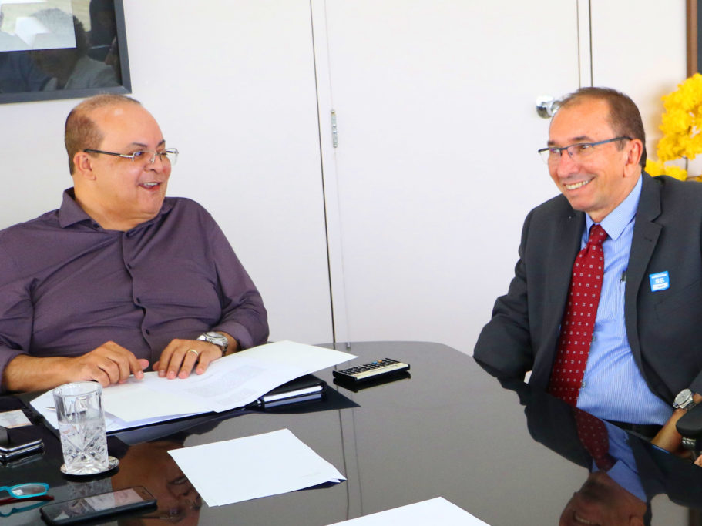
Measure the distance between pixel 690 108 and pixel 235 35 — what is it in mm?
1980

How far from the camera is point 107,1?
2788 millimetres

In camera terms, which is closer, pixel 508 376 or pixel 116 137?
pixel 508 376

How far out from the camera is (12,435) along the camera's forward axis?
1.36 metres

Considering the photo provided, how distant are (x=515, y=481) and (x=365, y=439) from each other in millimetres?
288

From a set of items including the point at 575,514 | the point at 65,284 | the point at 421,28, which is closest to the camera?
the point at 575,514

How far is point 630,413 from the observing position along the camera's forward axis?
1856mm

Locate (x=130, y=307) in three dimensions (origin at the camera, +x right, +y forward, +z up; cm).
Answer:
(-60, 216, -12)

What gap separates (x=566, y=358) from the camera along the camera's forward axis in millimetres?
1937

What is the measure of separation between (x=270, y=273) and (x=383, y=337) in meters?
0.57

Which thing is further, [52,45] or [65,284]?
[52,45]

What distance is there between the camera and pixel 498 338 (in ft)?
6.61

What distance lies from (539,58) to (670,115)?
642 mm

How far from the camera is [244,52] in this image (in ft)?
9.90

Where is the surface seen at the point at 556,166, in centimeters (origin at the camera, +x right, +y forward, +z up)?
(53, 201, 25)

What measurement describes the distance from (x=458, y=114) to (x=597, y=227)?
4.83ft

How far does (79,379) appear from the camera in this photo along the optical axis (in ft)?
5.44

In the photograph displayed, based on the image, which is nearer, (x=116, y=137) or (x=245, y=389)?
(x=245, y=389)

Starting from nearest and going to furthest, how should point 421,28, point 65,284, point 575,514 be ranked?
point 575,514, point 65,284, point 421,28

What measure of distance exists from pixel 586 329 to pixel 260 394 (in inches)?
33.6

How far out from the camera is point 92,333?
2123 millimetres

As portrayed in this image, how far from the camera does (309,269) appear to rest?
3222 millimetres

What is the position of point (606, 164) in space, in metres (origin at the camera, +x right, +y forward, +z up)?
(0.63, 1.94, 0.24)
